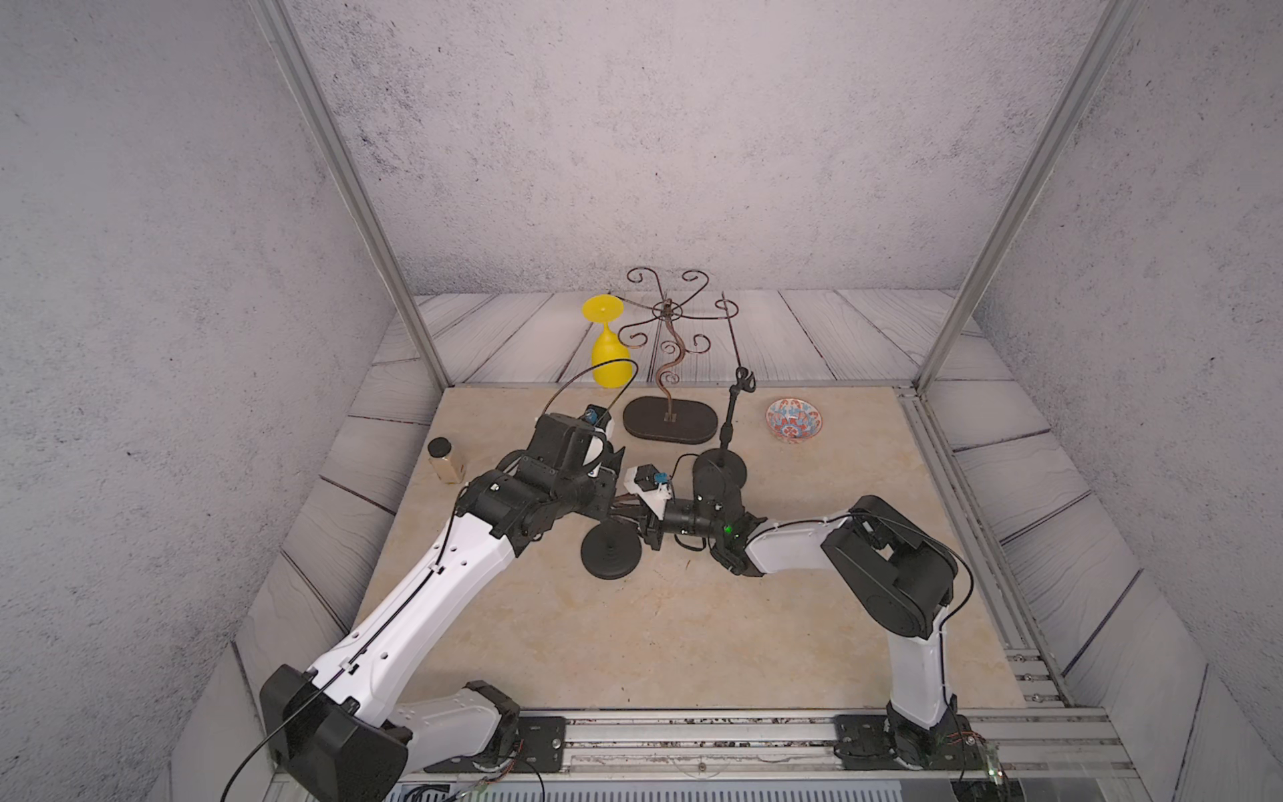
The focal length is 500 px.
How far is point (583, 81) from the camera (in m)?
0.795
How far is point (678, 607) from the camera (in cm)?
89.1
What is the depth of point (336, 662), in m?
0.407
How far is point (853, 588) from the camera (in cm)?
53.6
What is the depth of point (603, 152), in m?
0.875
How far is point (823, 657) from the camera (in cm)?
83.0
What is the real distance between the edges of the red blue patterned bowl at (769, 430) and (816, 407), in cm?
11.4
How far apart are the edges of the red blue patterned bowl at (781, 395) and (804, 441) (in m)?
0.115
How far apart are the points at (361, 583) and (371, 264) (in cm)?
60.4
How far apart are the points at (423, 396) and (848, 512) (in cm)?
99.5
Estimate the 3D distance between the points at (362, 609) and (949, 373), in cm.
131.6
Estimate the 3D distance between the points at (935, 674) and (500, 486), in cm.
53.4
